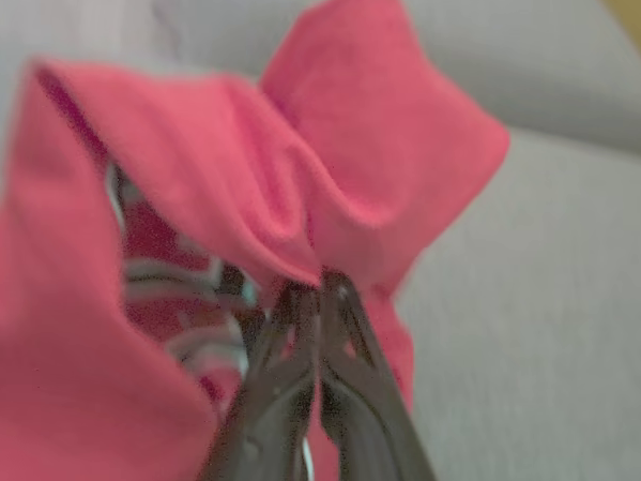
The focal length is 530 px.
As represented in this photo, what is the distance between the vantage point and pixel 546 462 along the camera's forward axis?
0.261m

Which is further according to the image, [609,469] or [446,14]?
[446,14]

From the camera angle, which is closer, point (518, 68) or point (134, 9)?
point (518, 68)

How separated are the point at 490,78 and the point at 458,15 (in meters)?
0.076

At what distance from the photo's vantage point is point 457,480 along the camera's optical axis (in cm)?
23.4

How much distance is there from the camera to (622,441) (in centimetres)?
29.0

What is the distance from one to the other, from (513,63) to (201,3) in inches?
13.98

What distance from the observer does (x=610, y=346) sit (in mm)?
330

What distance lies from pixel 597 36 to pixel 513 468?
26.02 inches

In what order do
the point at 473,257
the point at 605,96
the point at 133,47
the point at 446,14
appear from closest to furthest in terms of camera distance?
1. the point at 473,257
2. the point at 446,14
3. the point at 605,96
4. the point at 133,47

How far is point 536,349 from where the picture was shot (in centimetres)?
30.1

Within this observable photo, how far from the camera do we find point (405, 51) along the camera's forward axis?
0.385ft

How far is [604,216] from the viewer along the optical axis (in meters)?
0.420

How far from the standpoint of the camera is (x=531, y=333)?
0.306m

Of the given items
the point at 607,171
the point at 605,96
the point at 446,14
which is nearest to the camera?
the point at 607,171

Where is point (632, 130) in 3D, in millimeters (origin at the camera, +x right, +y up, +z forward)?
(410, 144, 698)

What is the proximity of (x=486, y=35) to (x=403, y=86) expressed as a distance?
0.512 metres

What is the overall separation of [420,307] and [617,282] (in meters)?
0.179

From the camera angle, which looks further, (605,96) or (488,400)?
(605,96)

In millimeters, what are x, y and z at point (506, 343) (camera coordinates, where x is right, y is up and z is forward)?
(100, -55, 293)

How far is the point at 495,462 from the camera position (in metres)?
0.248

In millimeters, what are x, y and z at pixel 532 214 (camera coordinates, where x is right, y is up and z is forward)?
(149, 18, 378)

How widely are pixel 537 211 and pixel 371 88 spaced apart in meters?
0.302
